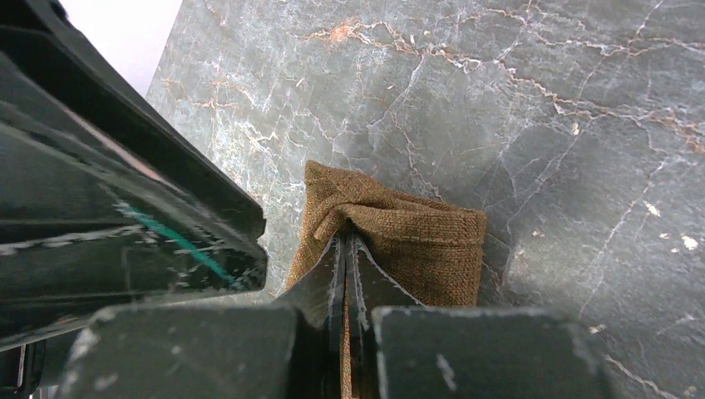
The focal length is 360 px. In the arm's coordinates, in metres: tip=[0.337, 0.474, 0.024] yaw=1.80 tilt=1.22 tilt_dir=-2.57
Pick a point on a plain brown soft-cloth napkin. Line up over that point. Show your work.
Plain brown soft-cloth napkin: at (424, 233)
Spot straight below the gripper: (346, 241)
Offset right in the image ~ 0.042 m
Offset up in the image ~ -0.001 m
Image right, in the arm's axes = (cos(yaw), sin(yaw)) = (cos(1.80), sin(1.80)) = (-0.227, 0.974)
Image up, in the arm's axes = (-sin(yaw), cos(yaw)) = (-0.974, -0.227)
Move = offset right * image right + offset up * image up = 0.042 * (-0.227, 0.974) + (-0.001) * (-0.974, -0.227) = (-0.009, 0.041) m
Goal = tip + move = (0.337, 0.474) + (-0.009, 0.041) = (0.328, 0.515) m
Distance to move = sqrt((-0.009)**2 + 0.041**2) = 0.042 m
Lined up to begin with (within 0.02 m)? 0.042 >= 0.02, so no
